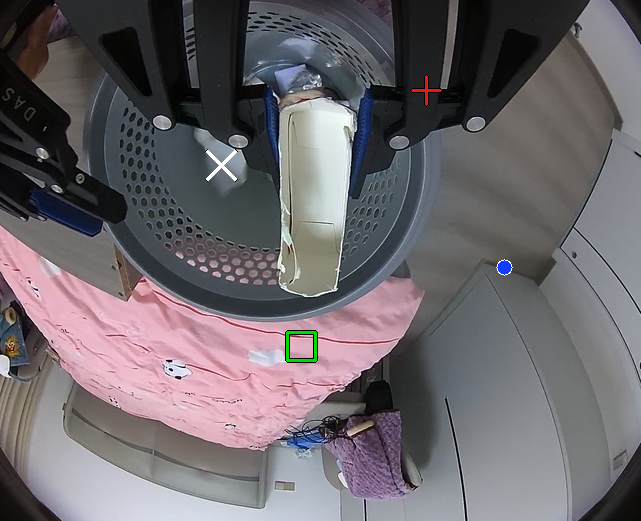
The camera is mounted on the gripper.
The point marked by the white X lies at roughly 0.27 m from the camera.
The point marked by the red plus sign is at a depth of 0.05 m.
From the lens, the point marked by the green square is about 0.45 m away.
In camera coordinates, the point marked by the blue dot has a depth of 1.07 m.
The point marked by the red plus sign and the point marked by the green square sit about 0.45 m from each other.
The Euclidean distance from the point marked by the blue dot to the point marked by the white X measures 1.36 m.
